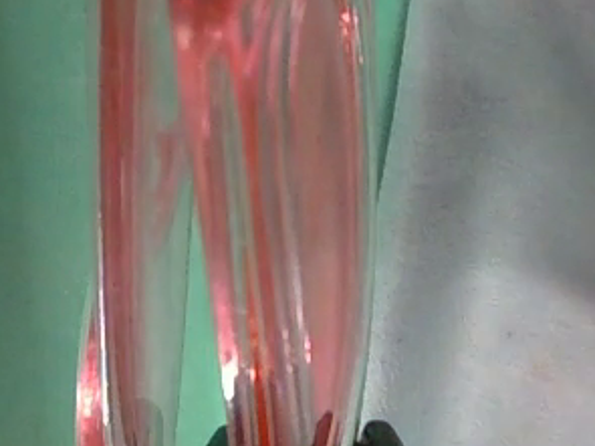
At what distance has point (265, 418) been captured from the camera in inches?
3.31

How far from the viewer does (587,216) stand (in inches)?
3.90

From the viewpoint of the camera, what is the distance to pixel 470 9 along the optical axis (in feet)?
0.34

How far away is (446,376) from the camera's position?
0.13 metres

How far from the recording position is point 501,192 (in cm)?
11.1

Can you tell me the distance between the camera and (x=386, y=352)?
0.15m

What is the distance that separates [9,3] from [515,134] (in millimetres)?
65

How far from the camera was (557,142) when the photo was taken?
100 mm

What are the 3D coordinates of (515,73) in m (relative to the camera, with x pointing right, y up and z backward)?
(0.028, 0.019, -0.102)

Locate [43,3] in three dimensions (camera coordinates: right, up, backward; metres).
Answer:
(-0.027, 0.023, -0.082)

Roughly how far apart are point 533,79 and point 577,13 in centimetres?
1.1

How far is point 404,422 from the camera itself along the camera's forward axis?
0.15 metres

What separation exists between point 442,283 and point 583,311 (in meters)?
0.03

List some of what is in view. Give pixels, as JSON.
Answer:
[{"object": "folded reddish-pink sunglasses", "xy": [249, 103]}]
